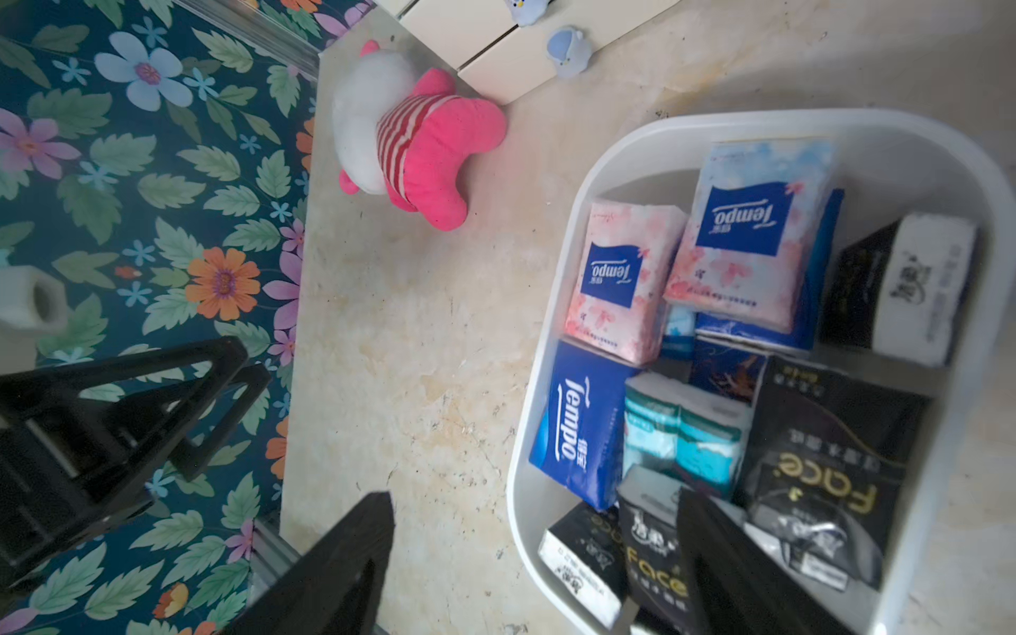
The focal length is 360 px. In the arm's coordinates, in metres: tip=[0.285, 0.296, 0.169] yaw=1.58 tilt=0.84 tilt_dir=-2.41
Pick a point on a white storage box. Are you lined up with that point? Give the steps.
White storage box: pixel (912, 164)
Going straight down, the gripper lands at: (639, 448)
Error right in the picture ≈ 0.102 m
Error up in the picture ≈ 0.106 m
Picture right, in the arm's axes = (cos(yaw), sin(yaw)) = (cos(1.58), sin(1.58)) = (-0.009, 1.000)
Picture up, in the arm's axes = (-sin(yaw), cos(yaw)) = (-1.000, -0.009)
Move = error right · picture right + error up · picture up = 0.102 · (-0.009, 1.000) + 0.106 · (-1.000, -0.009) = (-0.107, 0.101) m
Target = tip + move = (0.285, 0.296) + (-0.107, 0.101) = (0.178, 0.397) m
Distance to move = √((-0.107)² + 0.101²) = 0.147 m
Lined up (within 0.02 m)? 0.147 ≥ 0.02, so no
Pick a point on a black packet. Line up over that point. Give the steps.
Black packet: pixel (834, 428)
Going straight down, the gripper lands at: (639, 448)
Error right in the picture ≈ 0.070 m
Error up in the picture ≈ 0.016 m
Picture right, in the arm's axes = (cos(yaw), sin(yaw)) = (cos(1.58), sin(1.58)) = (-0.009, 1.000)
Picture up, in the arm's axes = (-sin(yaw), cos(yaw)) = (-1.000, -0.009)
Move = error right · picture right + error up · picture up = 0.070 · (-0.009, 1.000) + 0.016 · (-1.000, -0.009) = (-0.017, 0.070) m
Target = tip + move = (0.285, 0.296) + (-0.017, 0.070) = (0.268, 0.366) m
Distance to move = √((-0.017)² + 0.070²) = 0.072 m
Already lined up (within 0.02 m)? 0.072 ≥ 0.02, so no
